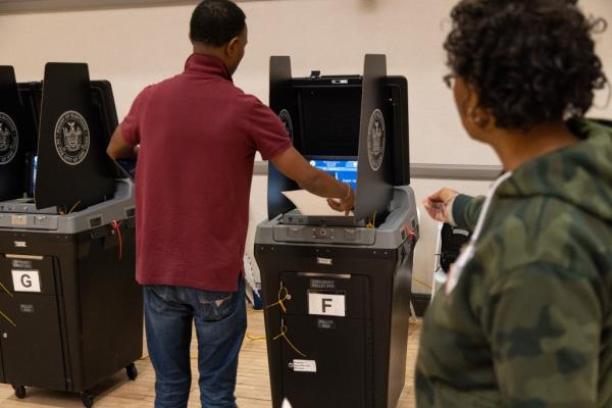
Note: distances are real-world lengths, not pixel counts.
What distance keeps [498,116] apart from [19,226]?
2388 mm

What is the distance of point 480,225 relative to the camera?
0.96 meters

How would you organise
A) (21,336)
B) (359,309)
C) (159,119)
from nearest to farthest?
(159,119) < (359,309) < (21,336)

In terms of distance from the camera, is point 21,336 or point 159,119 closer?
point 159,119

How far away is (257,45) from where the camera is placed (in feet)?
13.4

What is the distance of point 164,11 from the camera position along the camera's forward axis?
13.9ft

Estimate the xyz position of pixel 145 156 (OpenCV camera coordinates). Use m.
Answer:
(-0.48, -0.14, 2.03)

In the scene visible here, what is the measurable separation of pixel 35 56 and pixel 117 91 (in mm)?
670

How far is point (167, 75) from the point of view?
431 cm

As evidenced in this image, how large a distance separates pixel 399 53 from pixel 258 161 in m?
1.11

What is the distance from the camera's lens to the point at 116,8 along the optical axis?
14.3 feet

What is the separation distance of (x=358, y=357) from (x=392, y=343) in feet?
0.44

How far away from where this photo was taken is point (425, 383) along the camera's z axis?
3.50 feet

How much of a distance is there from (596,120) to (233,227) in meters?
1.22

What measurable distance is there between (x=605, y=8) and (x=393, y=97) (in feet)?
5.49

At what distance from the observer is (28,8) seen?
451 centimetres

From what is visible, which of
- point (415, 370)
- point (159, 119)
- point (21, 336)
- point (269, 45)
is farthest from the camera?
point (269, 45)

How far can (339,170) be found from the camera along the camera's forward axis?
2.64 metres

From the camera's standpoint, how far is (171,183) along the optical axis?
1.98 meters

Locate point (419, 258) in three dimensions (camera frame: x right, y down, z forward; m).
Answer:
(0.68, 0.33, 4.03)

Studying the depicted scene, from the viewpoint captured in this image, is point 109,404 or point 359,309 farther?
point 109,404

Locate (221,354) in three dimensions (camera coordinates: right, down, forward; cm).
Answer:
(-27, 48, 218)

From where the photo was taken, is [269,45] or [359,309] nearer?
[359,309]
